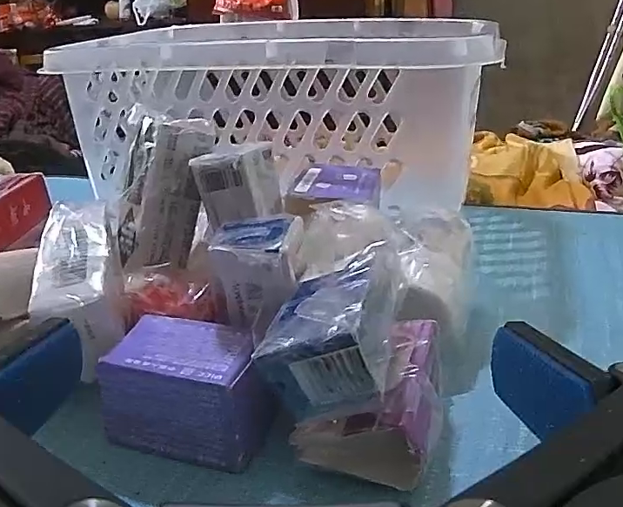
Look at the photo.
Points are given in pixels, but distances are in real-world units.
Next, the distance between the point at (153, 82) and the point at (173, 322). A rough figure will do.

roughly 18 centimetres

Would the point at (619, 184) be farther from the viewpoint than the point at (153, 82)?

Yes

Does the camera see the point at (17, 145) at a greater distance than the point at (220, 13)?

No

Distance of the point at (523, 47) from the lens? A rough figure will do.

It's 259 centimetres away.

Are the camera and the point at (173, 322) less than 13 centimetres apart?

No

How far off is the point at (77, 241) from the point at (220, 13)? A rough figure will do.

Somewhere around 248 centimetres.

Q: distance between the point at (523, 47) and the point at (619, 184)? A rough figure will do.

About 172 centimetres apart.

